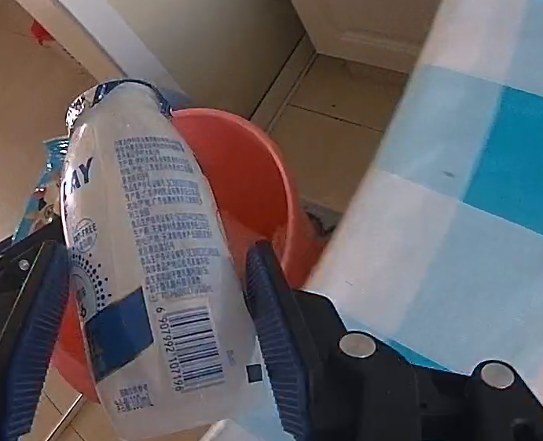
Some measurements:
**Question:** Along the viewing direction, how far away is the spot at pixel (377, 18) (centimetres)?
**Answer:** 69.4 cm

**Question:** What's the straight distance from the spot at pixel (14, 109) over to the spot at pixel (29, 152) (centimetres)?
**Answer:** 27.7 cm

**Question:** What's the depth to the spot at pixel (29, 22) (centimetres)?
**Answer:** 171.2 cm

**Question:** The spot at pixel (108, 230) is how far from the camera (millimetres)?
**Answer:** 106 mm

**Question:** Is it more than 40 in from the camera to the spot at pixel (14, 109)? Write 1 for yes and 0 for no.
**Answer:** 1

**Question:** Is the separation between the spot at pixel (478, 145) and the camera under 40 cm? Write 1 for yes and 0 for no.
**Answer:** 1

